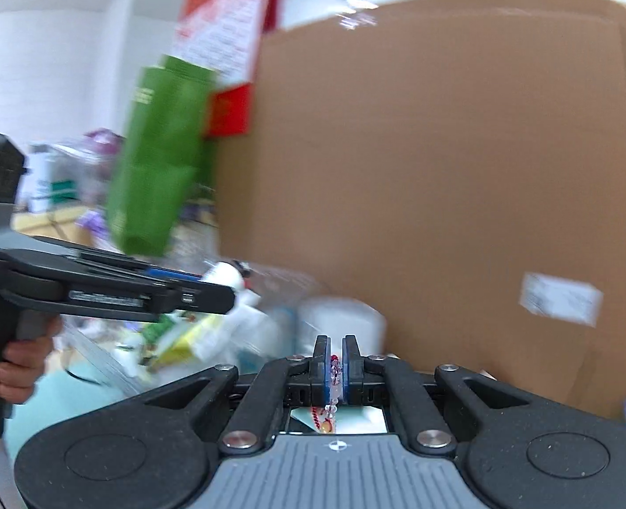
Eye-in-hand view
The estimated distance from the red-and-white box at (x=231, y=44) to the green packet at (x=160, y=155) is 25.1cm.
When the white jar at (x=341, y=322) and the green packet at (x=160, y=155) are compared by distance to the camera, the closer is the white jar.
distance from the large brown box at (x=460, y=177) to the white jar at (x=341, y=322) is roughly 20.8cm
